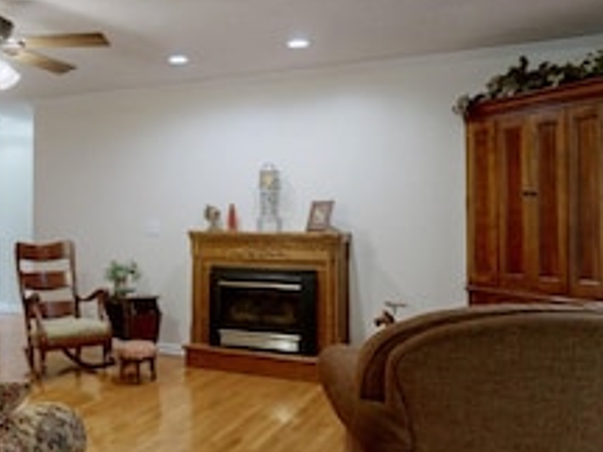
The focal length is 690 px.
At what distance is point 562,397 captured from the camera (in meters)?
2.31

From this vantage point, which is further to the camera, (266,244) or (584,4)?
(266,244)

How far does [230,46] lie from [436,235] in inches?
83.8

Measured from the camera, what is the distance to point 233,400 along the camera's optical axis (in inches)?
188

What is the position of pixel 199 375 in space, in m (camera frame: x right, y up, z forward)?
(-0.85, -1.17, 5.45)

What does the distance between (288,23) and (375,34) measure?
2.25 feet

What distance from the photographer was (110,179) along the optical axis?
6346 mm

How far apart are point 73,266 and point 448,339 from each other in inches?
171

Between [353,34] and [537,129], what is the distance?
1.26 meters

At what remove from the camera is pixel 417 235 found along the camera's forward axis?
5676mm

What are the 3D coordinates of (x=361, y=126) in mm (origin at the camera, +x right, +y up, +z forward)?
(399, 793, 5763)

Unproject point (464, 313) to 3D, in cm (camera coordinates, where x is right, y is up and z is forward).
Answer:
(47, -27, 234)

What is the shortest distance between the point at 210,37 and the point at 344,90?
4.97 feet

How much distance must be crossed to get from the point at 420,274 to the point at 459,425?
3385 mm

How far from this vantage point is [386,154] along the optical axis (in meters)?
5.72

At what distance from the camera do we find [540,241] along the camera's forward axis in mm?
4566

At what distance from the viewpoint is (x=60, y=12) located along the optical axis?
3.70 metres

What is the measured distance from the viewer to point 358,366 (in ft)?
8.17

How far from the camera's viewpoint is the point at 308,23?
441 centimetres

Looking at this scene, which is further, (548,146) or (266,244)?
(266,244)
